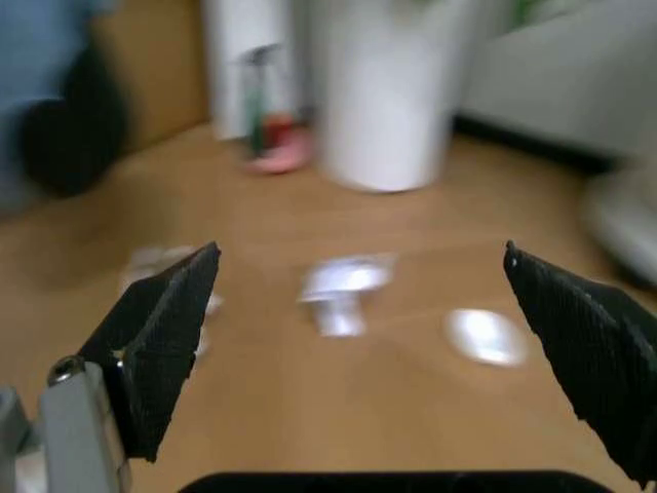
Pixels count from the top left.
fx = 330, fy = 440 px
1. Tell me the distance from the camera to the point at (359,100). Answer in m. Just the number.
0.821
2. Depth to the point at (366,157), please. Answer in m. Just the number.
0.868
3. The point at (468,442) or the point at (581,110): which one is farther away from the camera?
point at (581,110)
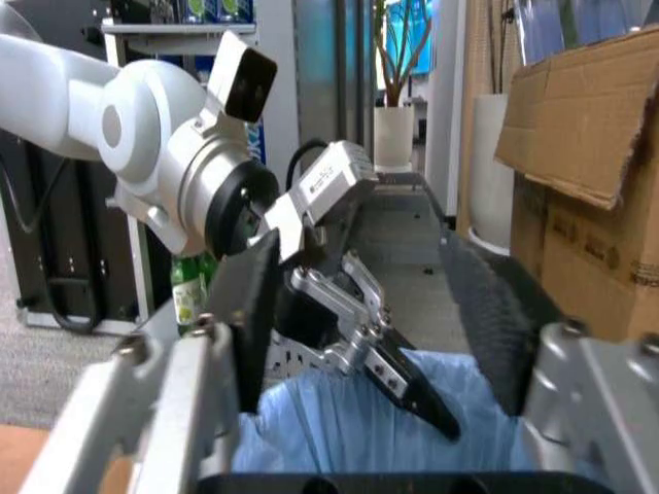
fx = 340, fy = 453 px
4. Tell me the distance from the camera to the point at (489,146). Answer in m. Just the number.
1.110
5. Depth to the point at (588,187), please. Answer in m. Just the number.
0.503
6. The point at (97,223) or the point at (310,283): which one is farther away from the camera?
point at (97,223)
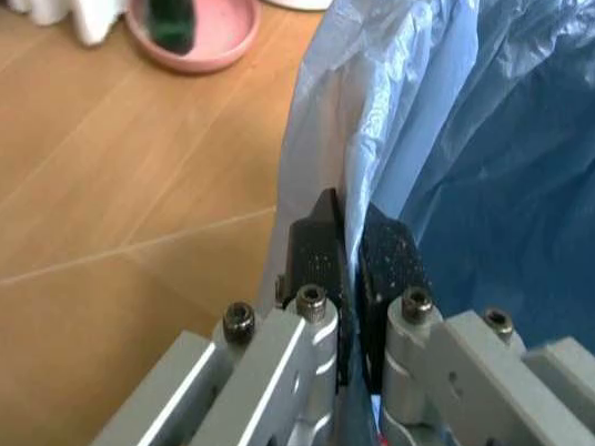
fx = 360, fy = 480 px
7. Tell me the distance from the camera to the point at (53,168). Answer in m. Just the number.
0.475
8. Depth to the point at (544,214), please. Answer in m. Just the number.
0.228
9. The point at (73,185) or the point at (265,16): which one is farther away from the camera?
point at (265,16)
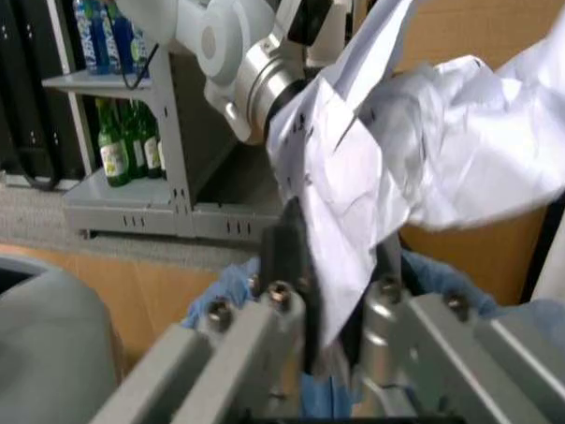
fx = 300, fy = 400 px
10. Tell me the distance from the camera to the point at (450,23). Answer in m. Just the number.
0.500
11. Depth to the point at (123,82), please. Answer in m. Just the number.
0.764
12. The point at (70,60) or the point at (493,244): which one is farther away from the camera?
point at (70,60)
